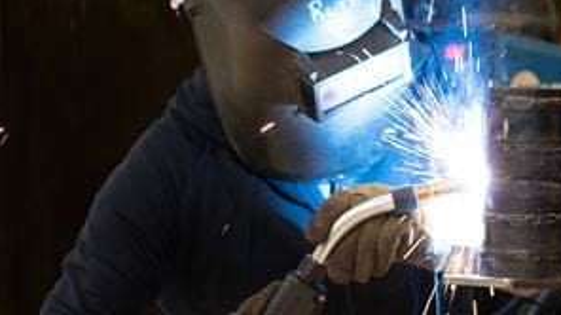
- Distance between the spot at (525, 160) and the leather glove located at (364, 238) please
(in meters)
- Around 0.28 m.
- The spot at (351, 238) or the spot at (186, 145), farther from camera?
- That would be the spot at (186, 145).
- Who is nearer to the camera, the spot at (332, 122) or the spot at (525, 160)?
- The spot at (525, 160), it seems.
